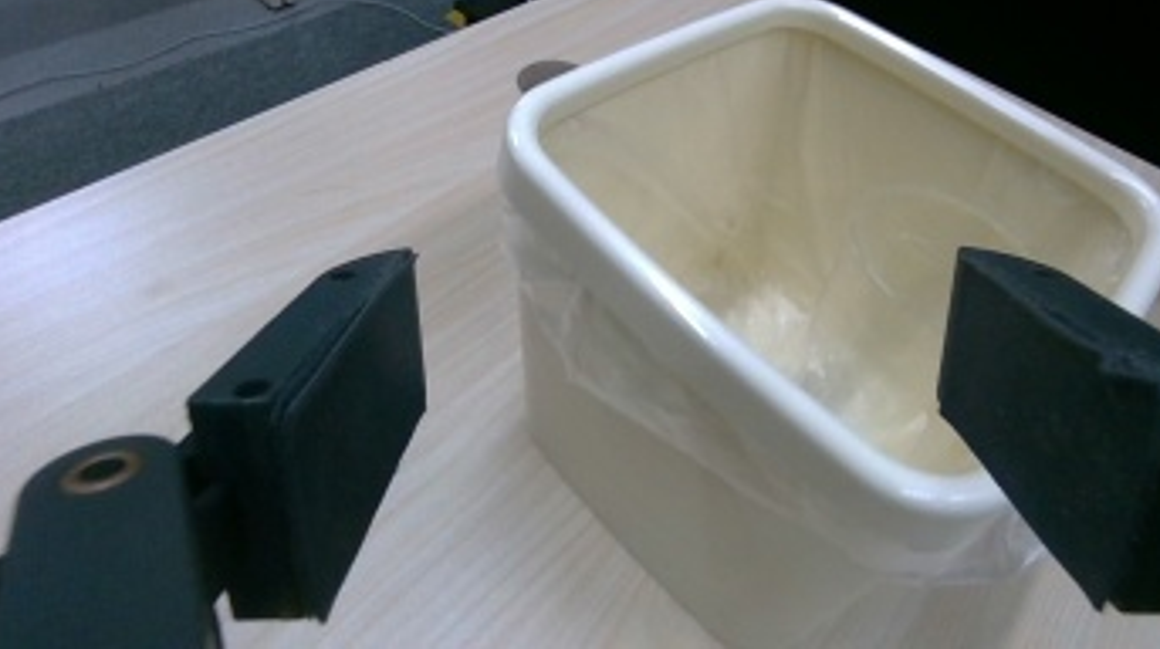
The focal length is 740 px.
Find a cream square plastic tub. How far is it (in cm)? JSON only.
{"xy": [762, 167], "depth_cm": 32.3}
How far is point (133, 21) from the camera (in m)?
1.53
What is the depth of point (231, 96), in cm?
140.7
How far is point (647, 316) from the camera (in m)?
0.17
